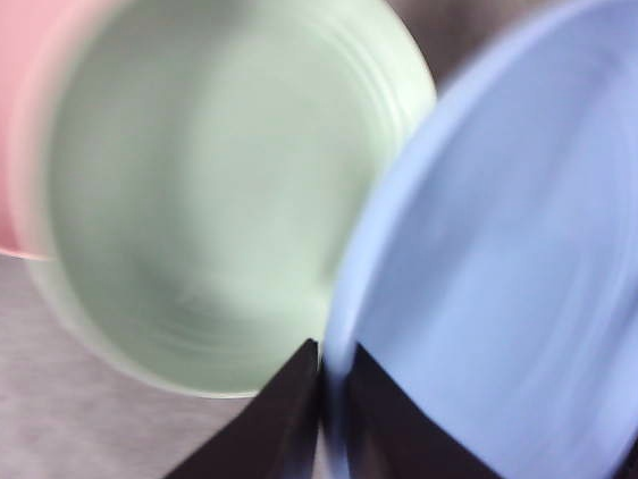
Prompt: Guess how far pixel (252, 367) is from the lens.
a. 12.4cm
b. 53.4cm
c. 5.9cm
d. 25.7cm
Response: d

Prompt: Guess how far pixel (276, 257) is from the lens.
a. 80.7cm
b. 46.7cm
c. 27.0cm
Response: c

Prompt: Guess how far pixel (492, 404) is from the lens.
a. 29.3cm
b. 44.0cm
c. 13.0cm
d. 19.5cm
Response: d

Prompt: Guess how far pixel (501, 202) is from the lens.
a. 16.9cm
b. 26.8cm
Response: a

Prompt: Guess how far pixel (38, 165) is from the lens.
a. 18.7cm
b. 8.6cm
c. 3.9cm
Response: a

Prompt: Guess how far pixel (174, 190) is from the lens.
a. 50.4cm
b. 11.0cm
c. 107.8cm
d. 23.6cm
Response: d

